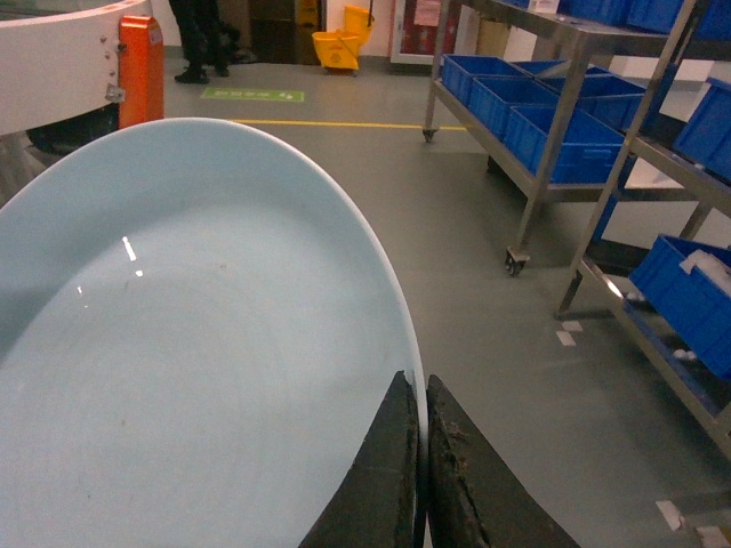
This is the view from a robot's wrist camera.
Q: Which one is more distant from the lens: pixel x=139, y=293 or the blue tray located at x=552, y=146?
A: The blue tray located at x=552, y=146.
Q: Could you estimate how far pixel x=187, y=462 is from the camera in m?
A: About 0.12 m.
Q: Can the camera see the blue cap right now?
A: No.
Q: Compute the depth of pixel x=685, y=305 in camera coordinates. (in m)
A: About 1.24 m.
